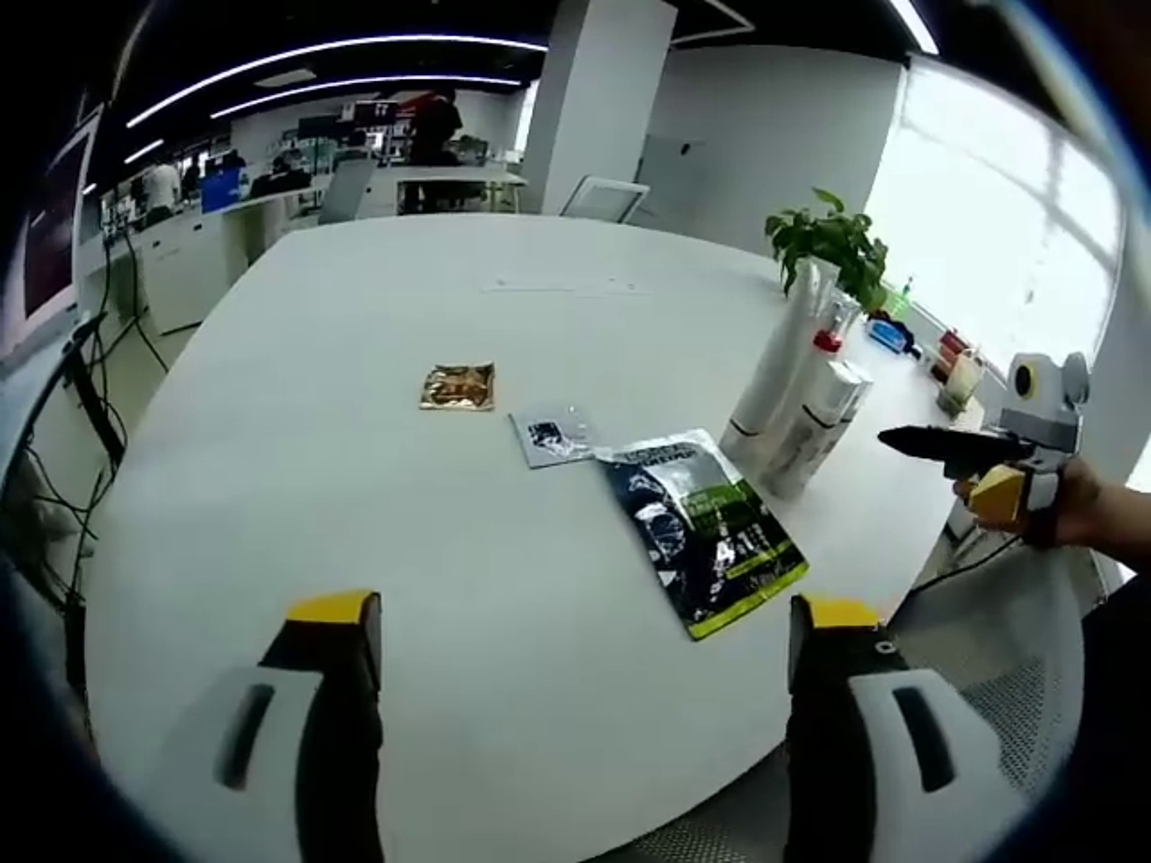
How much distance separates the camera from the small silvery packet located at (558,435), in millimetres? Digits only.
305
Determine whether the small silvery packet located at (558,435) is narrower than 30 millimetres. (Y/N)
N
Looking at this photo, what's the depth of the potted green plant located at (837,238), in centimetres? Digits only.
70.0
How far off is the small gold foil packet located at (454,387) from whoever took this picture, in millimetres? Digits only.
325
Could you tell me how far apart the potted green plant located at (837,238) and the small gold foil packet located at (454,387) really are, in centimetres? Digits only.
94.4
